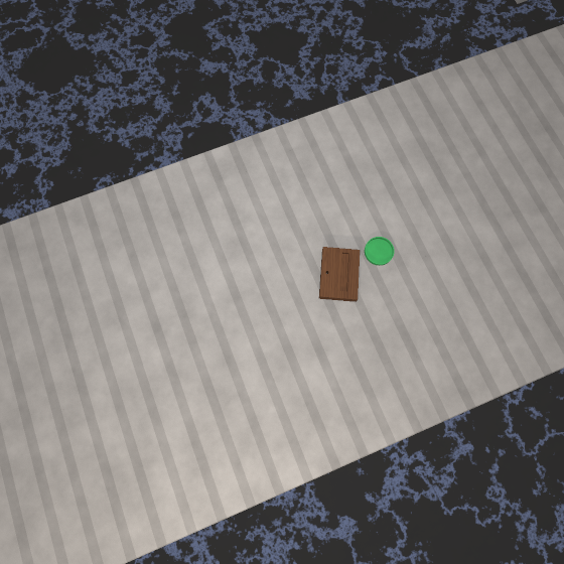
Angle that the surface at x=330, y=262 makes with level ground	0°
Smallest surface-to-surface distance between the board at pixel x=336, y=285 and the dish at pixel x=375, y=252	1 centimetre
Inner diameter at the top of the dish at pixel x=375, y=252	5 centimetres
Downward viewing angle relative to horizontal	75°
